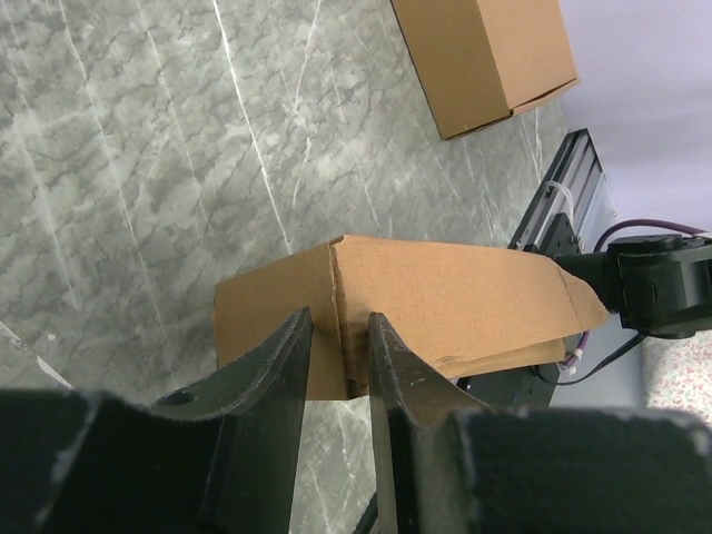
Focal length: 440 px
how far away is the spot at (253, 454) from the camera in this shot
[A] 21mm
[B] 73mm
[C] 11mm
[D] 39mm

[B] 73mm

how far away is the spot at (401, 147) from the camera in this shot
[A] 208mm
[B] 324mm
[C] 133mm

[B] 324mm

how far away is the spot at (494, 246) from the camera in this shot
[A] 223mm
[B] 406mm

[B] 406mm

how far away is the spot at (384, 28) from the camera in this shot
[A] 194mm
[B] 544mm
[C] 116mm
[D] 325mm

[D] 325mm

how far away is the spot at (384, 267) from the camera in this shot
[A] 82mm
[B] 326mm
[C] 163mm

[C] 163mm

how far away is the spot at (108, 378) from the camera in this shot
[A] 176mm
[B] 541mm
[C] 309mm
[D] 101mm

[A] 176mm

